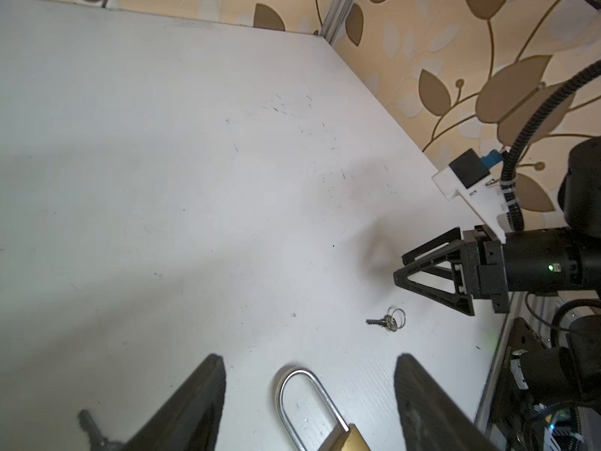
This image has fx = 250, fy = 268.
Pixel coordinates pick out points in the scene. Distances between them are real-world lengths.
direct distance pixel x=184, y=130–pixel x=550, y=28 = 62.5 centimetres
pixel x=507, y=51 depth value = 46.7 centimetres
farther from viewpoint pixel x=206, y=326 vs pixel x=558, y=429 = Pixel x=558, y=429
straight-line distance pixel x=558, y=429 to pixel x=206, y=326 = 48.4 centimetres
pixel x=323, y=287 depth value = 29.3 centimetres
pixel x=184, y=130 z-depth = 32.4 centimetres
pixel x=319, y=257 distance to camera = 31.1 centimetres
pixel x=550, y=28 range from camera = 41.9 centimetres
